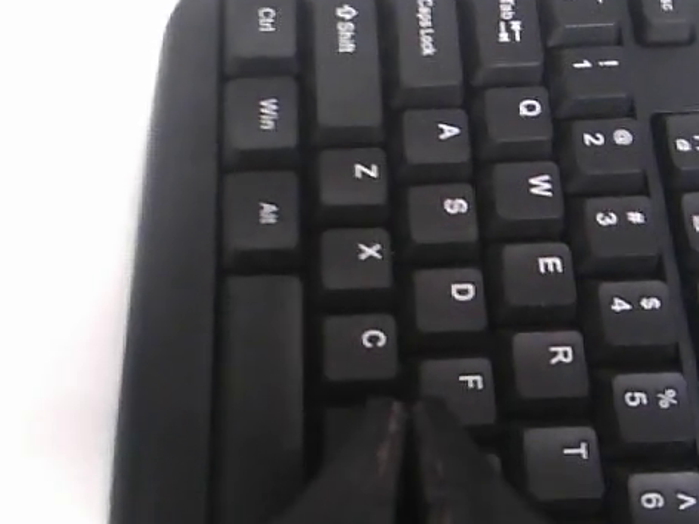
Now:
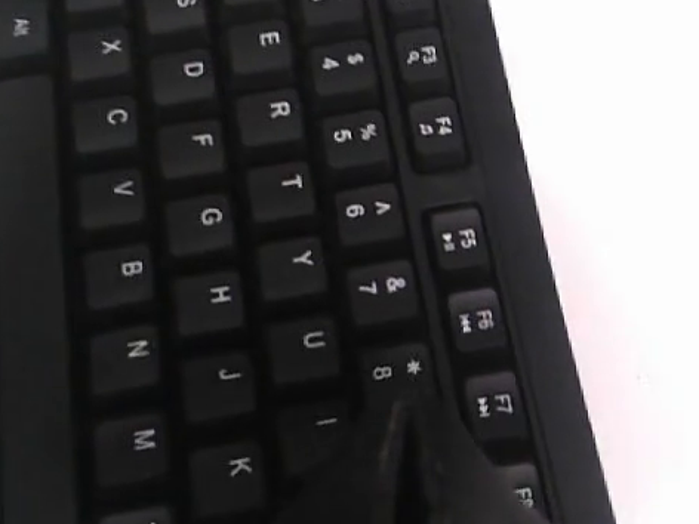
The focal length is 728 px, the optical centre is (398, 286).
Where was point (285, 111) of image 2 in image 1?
[566, 360]
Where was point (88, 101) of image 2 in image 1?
[338, 315]
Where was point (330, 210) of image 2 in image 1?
[615, 493]
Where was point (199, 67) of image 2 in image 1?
[468, 291]
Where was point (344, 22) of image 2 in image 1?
[638, 260]
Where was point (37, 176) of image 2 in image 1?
[275, 402]
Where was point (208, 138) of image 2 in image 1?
[475, 381]
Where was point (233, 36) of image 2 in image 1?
[509, 259]
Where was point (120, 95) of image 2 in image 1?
[375, 312]
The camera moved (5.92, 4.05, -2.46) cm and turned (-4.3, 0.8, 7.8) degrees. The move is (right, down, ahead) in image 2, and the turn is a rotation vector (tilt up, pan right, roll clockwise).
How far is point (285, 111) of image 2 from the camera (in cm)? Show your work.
Same point in image 1: (566, 360)
Lens distortion: small
With the camera's turn undone = (566, 360) rotated by (4.3, -0.8, -7.8) degrees = (559, 283)
Disparity in x = 559 − 285 = 274 px
Pixels from centre = 559 − 398 = 161 px
Depth = (focal length × move right − pixels from centre × move ahead) / disparity = (728 × 5.92 − 161 × (-2.46)) / 274 = (4309.76 − (-396.06)) / 274 = 4705.82 / 274 = 17.2 cm
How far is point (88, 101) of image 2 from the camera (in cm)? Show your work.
Same point in image 1: (338, 315)
Lens distortion: small
With the camera's turn undone = (338, 315) rotated by (4.3, -0.8, -7.8) degrees = (329, 269)
Disparity in x = 329 − 88 = 241 px
Pixels from centre = 329 − 398 = -69 px
Depth = (focal length × move right − pixels from centre × move ahead) / disparity = (728 × 5.92 − (-69) × (-2.46)) / 241 = (4309.76 − 169.74) / 241 = 4140.02 / 241 = 17.2 cm
